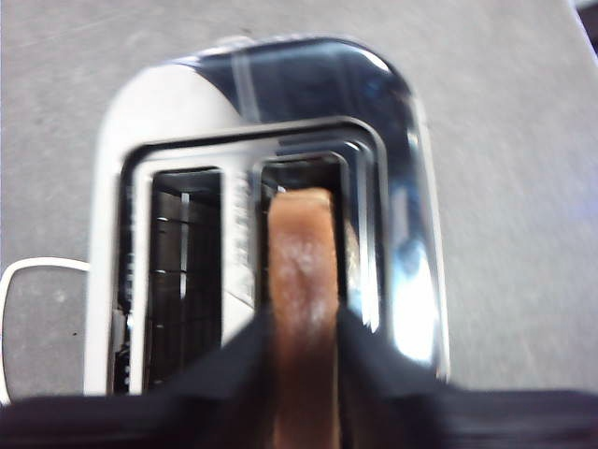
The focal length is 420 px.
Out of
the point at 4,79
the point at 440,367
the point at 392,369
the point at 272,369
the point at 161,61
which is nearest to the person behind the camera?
the point at 392,369

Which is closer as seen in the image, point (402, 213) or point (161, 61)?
point (402, 213)

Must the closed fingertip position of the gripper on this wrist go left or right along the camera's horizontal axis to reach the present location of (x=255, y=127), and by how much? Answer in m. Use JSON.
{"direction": "left", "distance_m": 0.022}

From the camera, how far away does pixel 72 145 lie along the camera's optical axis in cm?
44.0

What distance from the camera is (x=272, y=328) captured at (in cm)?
10.9

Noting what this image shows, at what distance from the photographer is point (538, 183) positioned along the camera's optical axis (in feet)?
1.04

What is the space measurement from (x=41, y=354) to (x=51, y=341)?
18 mm

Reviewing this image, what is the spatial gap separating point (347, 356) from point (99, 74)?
0.45 m

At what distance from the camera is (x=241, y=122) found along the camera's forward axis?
184 mm

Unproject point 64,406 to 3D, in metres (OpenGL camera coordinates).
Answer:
(-0.032, -0.024, -0.056)

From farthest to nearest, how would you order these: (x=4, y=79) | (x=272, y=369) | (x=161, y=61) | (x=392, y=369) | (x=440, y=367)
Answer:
(x=4, y=79)
(x=161, y=61)
(x=440, y=367)
(x=272, y=369)
(x=392, y=369)

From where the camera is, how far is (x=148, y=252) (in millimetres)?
196

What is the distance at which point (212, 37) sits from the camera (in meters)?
0.41

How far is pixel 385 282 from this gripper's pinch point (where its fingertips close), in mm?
37

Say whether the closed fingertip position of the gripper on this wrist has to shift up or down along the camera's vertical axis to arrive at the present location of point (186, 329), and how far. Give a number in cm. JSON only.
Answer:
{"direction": "down", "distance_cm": 2.6}

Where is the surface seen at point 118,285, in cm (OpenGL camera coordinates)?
(-8.4, -2.7, -19.2)

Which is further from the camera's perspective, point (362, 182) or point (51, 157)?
point (51, 157)

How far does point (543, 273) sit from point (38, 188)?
479 millimetres

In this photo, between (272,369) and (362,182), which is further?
(362,182)

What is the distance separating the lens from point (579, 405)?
0.06 metres

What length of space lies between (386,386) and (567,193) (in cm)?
29.4

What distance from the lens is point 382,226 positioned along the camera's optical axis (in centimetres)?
15.8

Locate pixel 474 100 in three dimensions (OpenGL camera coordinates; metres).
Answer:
(0.132, 0.098, -0.334)

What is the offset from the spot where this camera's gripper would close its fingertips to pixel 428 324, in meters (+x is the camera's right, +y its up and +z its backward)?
(0.043, -0.008, -0.018)

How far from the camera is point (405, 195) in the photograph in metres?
0.16

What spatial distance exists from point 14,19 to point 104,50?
0.470ft

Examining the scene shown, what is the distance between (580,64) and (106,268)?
0.35 m
